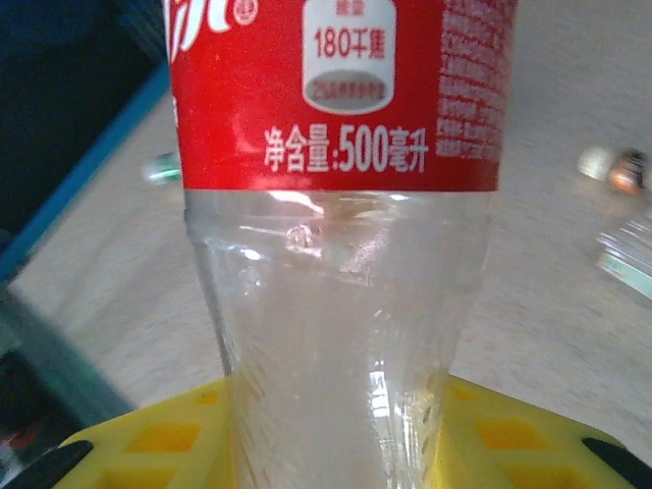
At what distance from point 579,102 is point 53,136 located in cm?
78.6

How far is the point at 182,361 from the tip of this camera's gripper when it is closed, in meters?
0.390

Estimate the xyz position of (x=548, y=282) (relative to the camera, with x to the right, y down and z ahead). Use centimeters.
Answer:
(19.1, 2.9, 34.2)

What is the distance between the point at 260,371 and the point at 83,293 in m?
0.579

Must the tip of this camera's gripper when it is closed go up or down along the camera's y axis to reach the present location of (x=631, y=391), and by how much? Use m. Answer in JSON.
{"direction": "down", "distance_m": 0.070}

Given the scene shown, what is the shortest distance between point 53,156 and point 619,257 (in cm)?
82.3

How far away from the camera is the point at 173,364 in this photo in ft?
1.439

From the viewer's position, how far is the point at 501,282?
35.6cm

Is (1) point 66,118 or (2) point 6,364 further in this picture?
(1) point 66,118

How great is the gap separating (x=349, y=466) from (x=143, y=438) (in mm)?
35

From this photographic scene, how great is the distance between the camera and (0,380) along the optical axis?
440mm

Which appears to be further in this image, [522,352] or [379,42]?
[522,352]

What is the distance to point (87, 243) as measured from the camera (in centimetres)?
59.2

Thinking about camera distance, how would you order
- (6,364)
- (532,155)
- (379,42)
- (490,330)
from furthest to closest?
(6,364)
(532,155)
(490,330)
(379,42)

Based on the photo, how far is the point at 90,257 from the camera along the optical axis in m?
0.575

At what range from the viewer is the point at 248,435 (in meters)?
0.067

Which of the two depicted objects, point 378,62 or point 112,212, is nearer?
point 378,62

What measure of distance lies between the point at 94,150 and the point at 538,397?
800mm

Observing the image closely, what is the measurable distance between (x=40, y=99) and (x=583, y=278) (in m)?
0.806

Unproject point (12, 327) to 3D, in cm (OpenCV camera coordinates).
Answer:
(-45.4, 11.4, 56.9)

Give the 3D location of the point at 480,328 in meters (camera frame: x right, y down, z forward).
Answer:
(0.133, 0.069, 0.345)

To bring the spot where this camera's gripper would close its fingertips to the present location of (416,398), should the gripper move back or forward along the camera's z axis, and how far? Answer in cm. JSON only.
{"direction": "back", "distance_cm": 2.5}

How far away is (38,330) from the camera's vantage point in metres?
0.545

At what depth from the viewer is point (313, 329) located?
0.066m

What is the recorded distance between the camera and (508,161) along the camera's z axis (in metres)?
0.409

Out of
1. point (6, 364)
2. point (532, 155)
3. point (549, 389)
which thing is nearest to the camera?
point (549, 389)

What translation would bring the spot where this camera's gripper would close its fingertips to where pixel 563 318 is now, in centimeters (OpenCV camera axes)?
(19.3, 2.3, 23.3)
